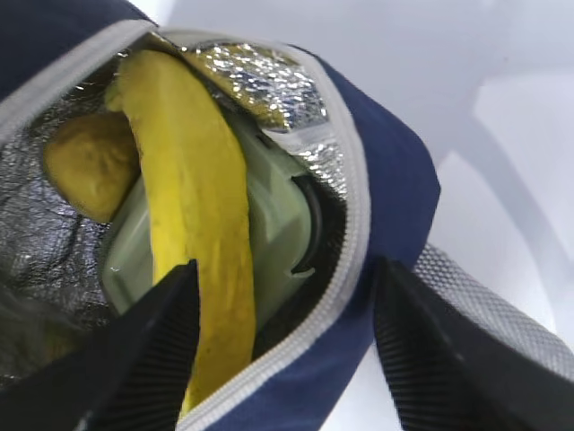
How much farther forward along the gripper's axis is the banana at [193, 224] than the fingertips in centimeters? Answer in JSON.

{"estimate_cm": 5.1}

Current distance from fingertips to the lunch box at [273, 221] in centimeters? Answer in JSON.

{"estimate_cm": 7.1}

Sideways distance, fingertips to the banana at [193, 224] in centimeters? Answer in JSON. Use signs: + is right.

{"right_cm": -3.4}

